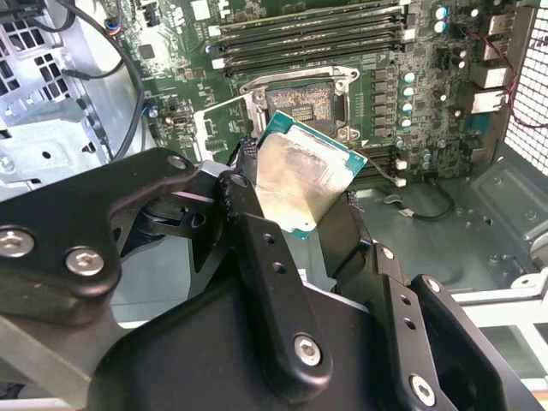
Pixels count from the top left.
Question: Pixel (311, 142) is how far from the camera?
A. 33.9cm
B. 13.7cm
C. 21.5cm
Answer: B

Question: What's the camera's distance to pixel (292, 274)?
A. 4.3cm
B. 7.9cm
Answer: B

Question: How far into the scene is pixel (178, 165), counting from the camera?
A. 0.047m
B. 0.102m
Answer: B

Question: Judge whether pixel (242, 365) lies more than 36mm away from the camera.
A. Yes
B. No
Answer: A

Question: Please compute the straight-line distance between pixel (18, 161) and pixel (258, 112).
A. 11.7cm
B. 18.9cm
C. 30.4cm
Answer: B

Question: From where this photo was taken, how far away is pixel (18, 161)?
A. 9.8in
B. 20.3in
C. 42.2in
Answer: A

